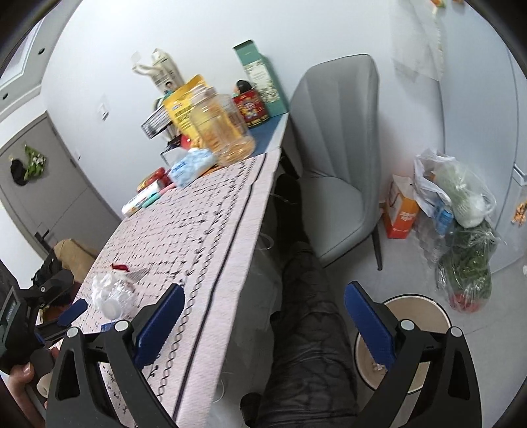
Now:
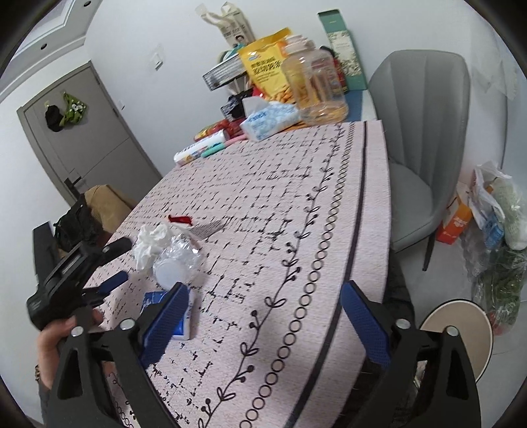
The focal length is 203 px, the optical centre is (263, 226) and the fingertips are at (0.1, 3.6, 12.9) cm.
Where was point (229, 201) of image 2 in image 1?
[153, 249]
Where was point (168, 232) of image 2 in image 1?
[113, 279]
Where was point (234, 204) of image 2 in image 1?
[156, 251]
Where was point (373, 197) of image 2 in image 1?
[243, 232]
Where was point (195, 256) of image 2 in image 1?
[130, 296]
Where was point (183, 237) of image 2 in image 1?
[122, 282]
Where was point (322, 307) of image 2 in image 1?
[194, 323]
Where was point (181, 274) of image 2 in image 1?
[121, 310]
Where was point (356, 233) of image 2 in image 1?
[222, 266]
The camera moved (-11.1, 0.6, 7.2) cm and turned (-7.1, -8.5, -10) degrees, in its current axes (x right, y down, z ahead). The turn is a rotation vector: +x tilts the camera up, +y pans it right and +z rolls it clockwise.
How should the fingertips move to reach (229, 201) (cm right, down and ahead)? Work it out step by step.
Same point in image 1: (153, 249)
Lens distortion: too large to triangulate
Estimated depth: about 32.7 cm
Right of the camera = (x - centre x) * depth / focal length = (229 - 263) * 32.7 / 203 = -5.5 cm
Down from the camera = (y - centre y) * depth / focal length = (201 - 226) * 32.7 / 203 = -4.0 cm
From the fingertips = (right, down, depth) - fingertips = (-5.5, -4.0, 32.7) - (0.1, 3.6, 12.9) = (-5.6, -7.6, 19.8) cm
Between the fingers? no
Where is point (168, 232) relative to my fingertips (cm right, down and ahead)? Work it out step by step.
Same point in image 1: (113, 279)
Lens distortion: too large to triangulate
Estimated depth: about 25.6 cm
Right of the camera: about -13.0 cm
Down from the camera: about 0.9 cm
From the fingertips = (right, down, depth) - fingertips = (-13.0, 0.9, 25.6) - (0.1, 3.6, 12.9) = (-13.1, -2.7, 12.7) cm
Between the fingers? no
